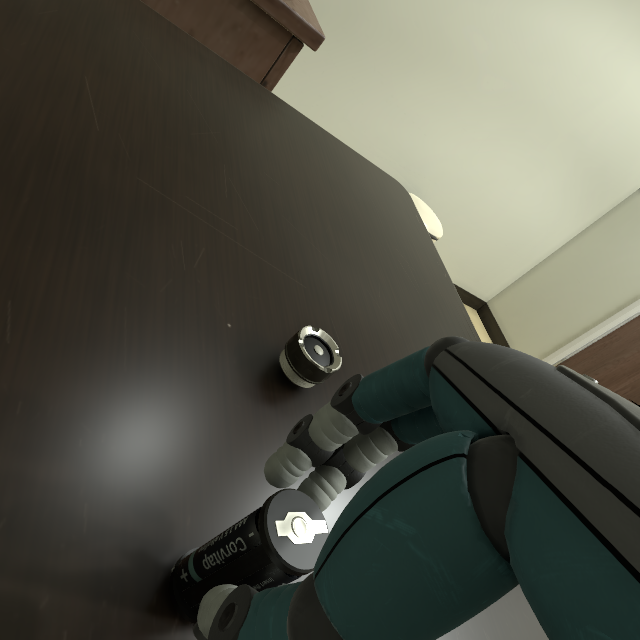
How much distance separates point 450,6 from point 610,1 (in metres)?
0.585

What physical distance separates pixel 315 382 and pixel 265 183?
19.0 centimetres

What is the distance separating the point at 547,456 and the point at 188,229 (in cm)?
24.5

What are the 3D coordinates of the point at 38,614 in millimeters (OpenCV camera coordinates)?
(-75, 78, 132)

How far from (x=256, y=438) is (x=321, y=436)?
75mm

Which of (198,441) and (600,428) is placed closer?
(600,428)

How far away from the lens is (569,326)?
248.7cm

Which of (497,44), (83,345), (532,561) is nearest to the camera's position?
(532,561)

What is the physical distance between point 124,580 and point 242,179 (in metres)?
0.272

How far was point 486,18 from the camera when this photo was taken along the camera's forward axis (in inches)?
66.80

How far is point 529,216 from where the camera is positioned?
2446 millimetres

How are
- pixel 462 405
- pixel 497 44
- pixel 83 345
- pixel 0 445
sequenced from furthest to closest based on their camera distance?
1. pixel 497 44
2. pixel 83 345
3. pixel 0 445
4. pixel 462 405

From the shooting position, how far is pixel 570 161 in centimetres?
223.1

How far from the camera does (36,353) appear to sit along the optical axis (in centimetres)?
17.6

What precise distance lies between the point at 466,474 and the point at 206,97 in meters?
0.399

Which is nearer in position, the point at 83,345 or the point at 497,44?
the point at 83,345

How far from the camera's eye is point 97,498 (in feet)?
0.524

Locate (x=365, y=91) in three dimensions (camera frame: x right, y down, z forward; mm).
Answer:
(166, -833, 1816)

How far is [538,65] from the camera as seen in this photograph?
1858 mm

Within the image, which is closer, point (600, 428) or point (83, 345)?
point (600, 428)

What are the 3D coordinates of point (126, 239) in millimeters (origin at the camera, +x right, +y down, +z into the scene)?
(-93, -39, 241)

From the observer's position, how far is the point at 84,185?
0.244 meters

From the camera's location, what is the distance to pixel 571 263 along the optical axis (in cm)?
258.2
